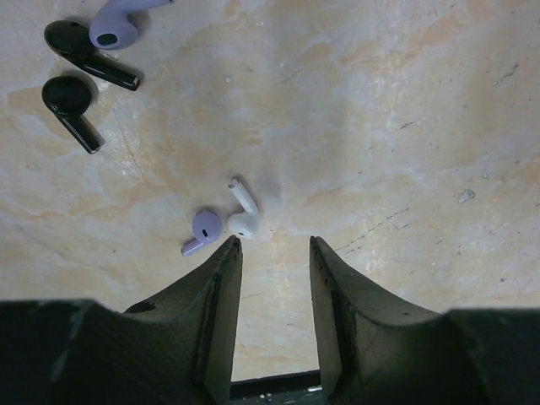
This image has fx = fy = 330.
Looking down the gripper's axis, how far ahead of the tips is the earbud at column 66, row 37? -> about 3.2 centimeters
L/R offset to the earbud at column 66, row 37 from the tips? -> 7.2 centimeters left
